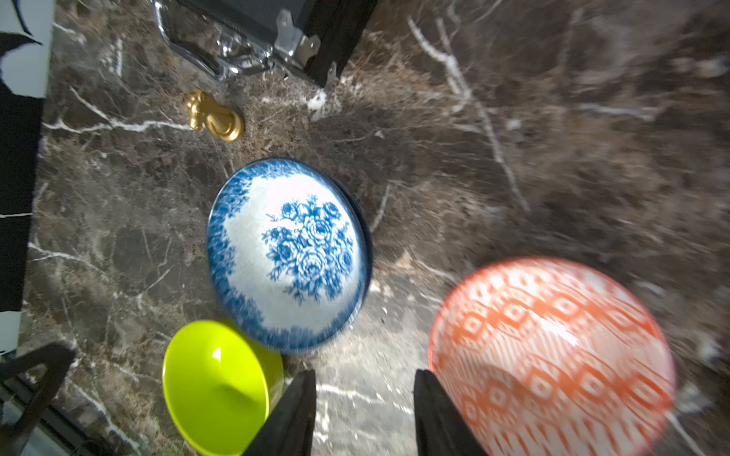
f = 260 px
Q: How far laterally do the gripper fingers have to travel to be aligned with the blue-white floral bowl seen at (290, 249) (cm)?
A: left: 6.1
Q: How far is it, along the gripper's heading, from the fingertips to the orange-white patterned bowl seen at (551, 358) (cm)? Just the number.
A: 5.9
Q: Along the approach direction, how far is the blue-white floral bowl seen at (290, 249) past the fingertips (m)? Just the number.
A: 0.122
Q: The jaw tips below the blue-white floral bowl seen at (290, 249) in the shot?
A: yes
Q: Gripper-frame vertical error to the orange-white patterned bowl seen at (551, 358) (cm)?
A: down: 6.0
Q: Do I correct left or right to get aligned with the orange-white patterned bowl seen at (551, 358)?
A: right
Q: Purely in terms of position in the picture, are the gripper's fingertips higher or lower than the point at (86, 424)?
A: higher
